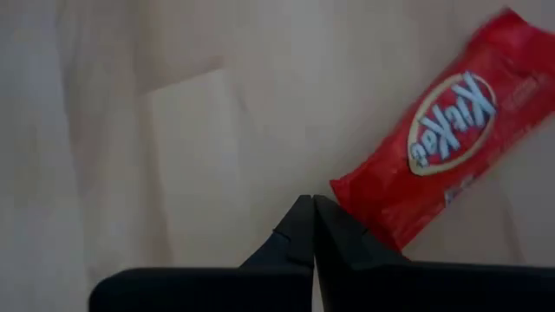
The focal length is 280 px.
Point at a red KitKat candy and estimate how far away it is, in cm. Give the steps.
Pixel: (438, 145)
Opposite edges: (422, 94), (493, 164)
Size in the image = sqrt((493 - 422)^2 + (164 - 94)^2) = 100 px
Physical size ≈ 3.1 cm
Depth = focal length * physical size / size in the image = 280 * 3.1 / 100 = 8.7 cm
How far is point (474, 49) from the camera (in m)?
0.089
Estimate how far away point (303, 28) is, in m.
0.112
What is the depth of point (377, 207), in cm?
9.2
